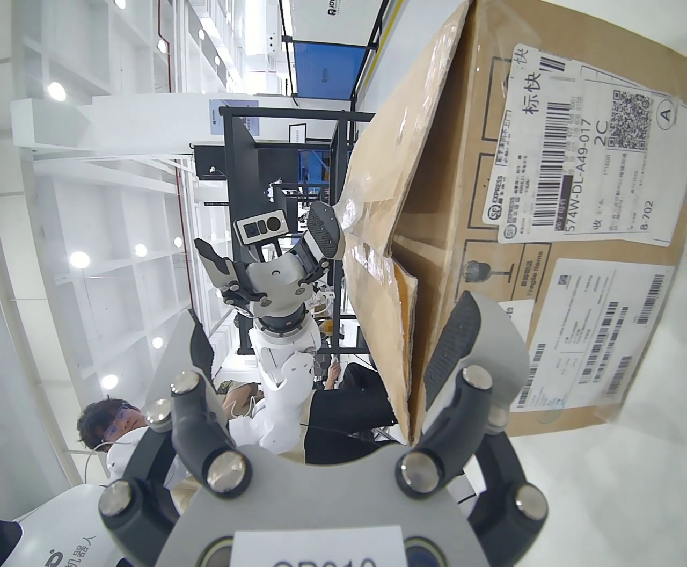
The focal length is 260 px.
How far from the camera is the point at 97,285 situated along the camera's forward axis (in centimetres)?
341.9

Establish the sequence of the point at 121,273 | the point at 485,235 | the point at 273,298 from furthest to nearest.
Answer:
the point at 121,273 → the point at 273,298 → the point at 485,235

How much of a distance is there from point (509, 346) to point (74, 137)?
4.421 meters

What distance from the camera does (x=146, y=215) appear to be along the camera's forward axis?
4.233 m

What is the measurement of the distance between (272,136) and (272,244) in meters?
3.036

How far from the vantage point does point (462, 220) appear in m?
0.120

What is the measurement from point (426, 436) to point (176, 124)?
3.859 metres

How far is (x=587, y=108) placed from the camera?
0.345ft

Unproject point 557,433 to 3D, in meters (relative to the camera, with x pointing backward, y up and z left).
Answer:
(-0.219, -0.138, -0.200)

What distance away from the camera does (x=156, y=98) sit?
9.277ft

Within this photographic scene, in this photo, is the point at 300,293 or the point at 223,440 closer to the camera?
the point at 223,440

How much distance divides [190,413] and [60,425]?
13.368 ft

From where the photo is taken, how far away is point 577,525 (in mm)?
188

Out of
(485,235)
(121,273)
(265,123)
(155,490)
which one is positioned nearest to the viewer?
(155,490)

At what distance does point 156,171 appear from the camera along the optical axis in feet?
14.099

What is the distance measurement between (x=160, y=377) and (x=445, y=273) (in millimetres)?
124

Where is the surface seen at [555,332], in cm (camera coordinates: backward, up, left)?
(-14.2, -3.0, -12.5)

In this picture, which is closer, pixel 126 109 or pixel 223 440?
pixel 223 440

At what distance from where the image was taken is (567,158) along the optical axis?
0.112m

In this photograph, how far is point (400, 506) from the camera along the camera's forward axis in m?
0.052

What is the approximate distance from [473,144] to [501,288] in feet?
0.236

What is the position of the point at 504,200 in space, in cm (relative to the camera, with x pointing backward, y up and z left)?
(-11.8, 3.7, -7.9)

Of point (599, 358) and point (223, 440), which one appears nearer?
point (223, 440)
